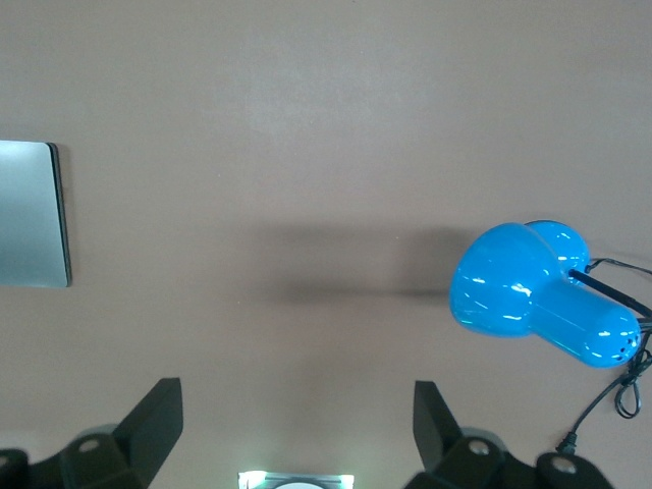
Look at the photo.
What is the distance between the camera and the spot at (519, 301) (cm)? Maybe 33.4 cm.
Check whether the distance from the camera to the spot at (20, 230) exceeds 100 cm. nope
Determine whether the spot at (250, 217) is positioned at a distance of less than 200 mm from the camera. nope
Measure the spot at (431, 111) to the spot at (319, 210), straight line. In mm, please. I get 202 mm.
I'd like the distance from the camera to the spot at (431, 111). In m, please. Somewhere near 0.527 m.
